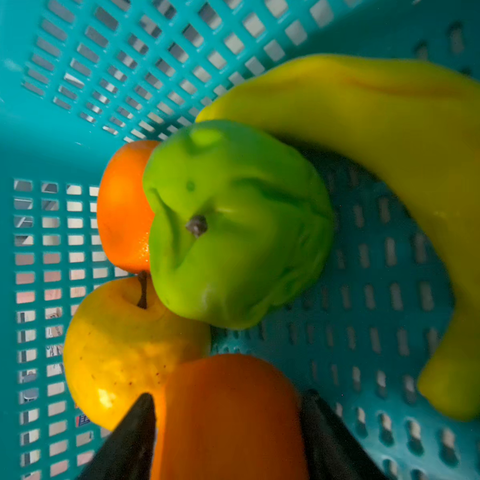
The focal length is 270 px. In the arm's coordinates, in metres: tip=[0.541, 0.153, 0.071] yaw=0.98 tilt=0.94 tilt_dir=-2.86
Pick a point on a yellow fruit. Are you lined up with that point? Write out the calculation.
Yellow fruit: at (121, 354)
Spot straight below the gripper: (221, 406)
Offset right in the picture ≈ -0.041 m
Offset up in the picture ≈ 0.012 m
Picture right, in the arm's axes = (cos(yaw), sin(yaw)) = (cos(0.98), sin(0.98)) = (0.557, 0.830)
Picture up, in the arm's axes = (-sin(yaw), cos(yaw)) = (-0.830, 0.557)
Move = offset right × picture right + offset up × picture up = -0.041 × (0.557, 0.830) + 0.012 × (-0.830, 0.557) = (-0.033, -0.027) m
Goal = tip + move = (0.541, 0.153) + (-0.033, -0.027) = (0.508, 0.126) m
Length of the move = √((-0.033)² + (-0.027)²) = 0.043 m
Lined up (within 0.02 m)? 0.043 ≥ 0.02, so no
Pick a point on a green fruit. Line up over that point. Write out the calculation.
Green fruit: at (233, 224)
Spot straight below the gripper: (221, 406)
Offset right in the picture ≈ 0.020 m
Offset up in the picture ≈ 0.056 m
Picture right, in the arm's axes = (cos(yaw), sin(yaw)) = (cos(0.98), sin(0.98)) = (0.557, 0.830)
Picture up, in the arm's axes = (-sin(yaw), cos(yaw)) = (-0.830, 0.557)
Move = offset right × picture right + offset up × picture up = 0.020 × (0.557, 0.830) + 0.056 × (-0.830, 0.557) = (-0.035, 0.048) m
Goal = tip + move = (0.541, 0.153) + (-0.035, 0.048) = (0.506, 0.201) m
Length of the move = √((-0.035)² + 0.048²) = 0.059 m
Lined up before the move (within 0.02 m)? 0.059 ≥ 0.02, so no
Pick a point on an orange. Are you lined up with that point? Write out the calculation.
Orange: at (229, 424)
Spot straight below the gripper: (221, 406)
Offset right in the picture ≈ 0.016 m
Offset up in the picture ≈ 0.003 m
Picture right, in the arm's axes = (cos(yaw), sin(yaw)) = (cos(0.98), sin(0.98)) = (0.557, 0.830)
Picture up, in the arm's axes = (-sin(yaw), cos(yaw)) = (-0.830, 0.557)
Move = offset right × picture right + offset up × picture up = 0.016 × (0.557, 0.830) + 0.003 × (-0.830, 0.557) = (0.006, 0.015) m
Goal = tip + move = (0.541, 0.153) + (0.006, 0.015) = (0.547, 0.168) m
Length of the move = √(0.006² + 0.015²) = 0.016 m
Lined up (within 0.02 m)? 0.016 < 0.02, so yes
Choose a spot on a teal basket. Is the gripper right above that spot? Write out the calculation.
Teal basket: at (0, 166)
Spot straight below the gripper: (221, 406)
Offset right in the picture ≈ -0.135 m
Offset up in the picture ≈ 0.104 m
Picture right, in the arm's axes = (cos(yaw), sin(yaw)) = (cos(0.98), sin(0.98)) = (0.557, 0.830)
Picture up, in the arm's axes = (-sin(yaw), cos(yaw)) = (-0.830, 0.557)
Move = offset right × picture right + offset up × picture up = -0.135 × (0.557, 0.830) + 0.104 × (-0.830, 0.557) = (-0.162, -0.054) m
Goal = tip + move = (0.541, 0.153) + (-0.162, -0.054) = (0.379, 0.099) m
Length of the move = √((-0.162)² + (-0.054)²) = 0.171 m
Lined up (within 0.02 m)? 0.171 ≥ 0.02, so no
